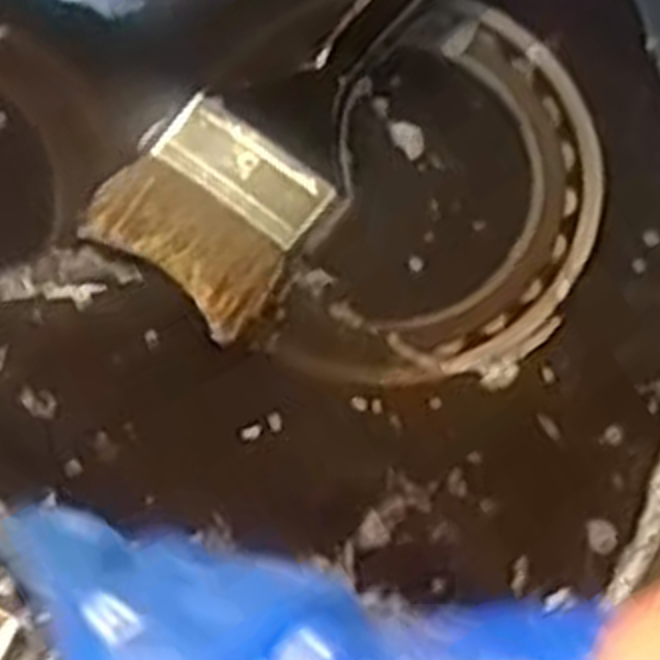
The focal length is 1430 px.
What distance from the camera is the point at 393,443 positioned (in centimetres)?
51.5

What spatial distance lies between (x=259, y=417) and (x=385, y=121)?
0.13m

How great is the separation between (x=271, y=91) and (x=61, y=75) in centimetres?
8.4

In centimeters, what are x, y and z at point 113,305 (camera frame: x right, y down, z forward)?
(-8.0, -0.9, 52.9)

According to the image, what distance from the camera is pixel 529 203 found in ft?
1.82

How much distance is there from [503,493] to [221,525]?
0.10 meters

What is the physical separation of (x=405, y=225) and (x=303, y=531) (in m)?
0.12

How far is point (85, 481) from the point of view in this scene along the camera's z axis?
508 millimetres

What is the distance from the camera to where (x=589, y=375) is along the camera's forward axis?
1.736ft

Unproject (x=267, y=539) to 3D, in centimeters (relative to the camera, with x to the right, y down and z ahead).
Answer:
(-2.2, 7.4, 50.2)

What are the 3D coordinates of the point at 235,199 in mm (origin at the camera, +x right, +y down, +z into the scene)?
(-36, -49, 538)

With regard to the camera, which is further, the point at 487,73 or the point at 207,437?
the point at 487,73

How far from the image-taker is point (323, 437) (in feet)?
1.69

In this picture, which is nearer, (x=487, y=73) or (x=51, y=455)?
(x=51, y=455)

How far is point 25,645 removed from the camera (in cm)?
44.4

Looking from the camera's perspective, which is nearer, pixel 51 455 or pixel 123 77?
pixel 51 455

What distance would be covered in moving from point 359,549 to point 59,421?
11.8 cm

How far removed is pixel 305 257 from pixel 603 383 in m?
0.12

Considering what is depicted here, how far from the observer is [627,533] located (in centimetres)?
51.2

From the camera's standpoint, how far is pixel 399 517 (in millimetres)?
505

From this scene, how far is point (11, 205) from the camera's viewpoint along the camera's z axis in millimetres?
548
